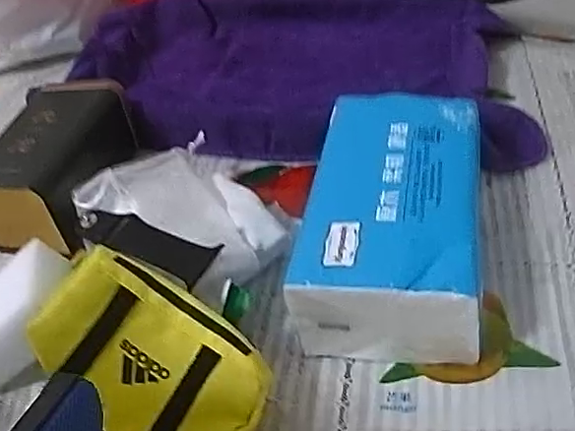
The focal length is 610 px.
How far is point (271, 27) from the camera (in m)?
0.571
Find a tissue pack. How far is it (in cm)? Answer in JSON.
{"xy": [393, 227], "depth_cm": 28.2}
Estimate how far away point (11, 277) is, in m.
0.277
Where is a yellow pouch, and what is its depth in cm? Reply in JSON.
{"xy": [152, 360], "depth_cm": 25.6}
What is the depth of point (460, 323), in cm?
26.9
